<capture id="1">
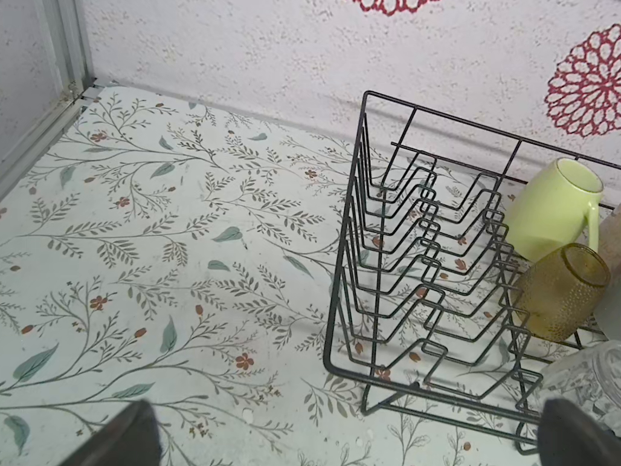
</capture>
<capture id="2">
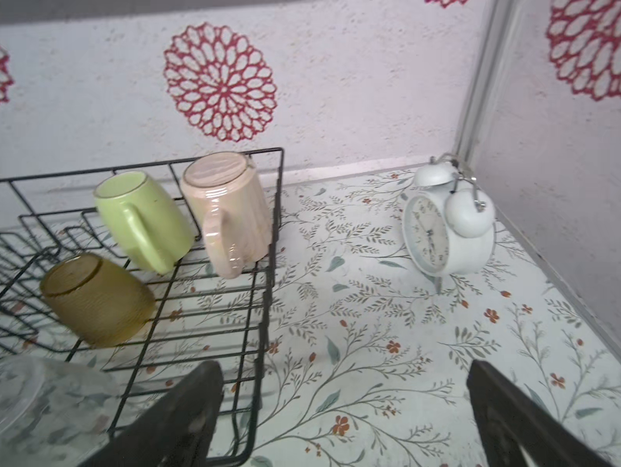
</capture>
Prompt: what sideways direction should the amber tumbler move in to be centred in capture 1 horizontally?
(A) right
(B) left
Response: B

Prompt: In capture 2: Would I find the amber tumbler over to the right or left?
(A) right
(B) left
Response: B

